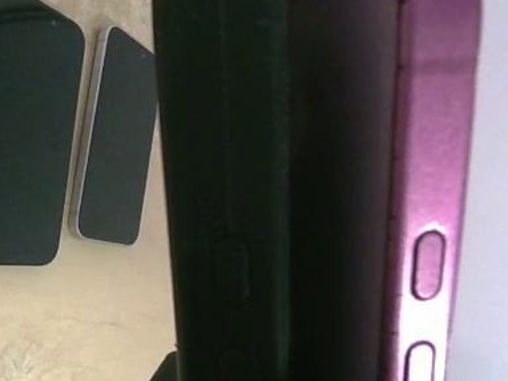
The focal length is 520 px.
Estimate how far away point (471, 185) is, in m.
0.708
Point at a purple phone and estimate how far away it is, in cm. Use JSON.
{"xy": [384, 15], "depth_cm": 4.7}
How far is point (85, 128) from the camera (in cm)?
33.5
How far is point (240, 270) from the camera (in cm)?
5.0
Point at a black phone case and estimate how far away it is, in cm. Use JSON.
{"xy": [35, 47], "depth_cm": 28.7}
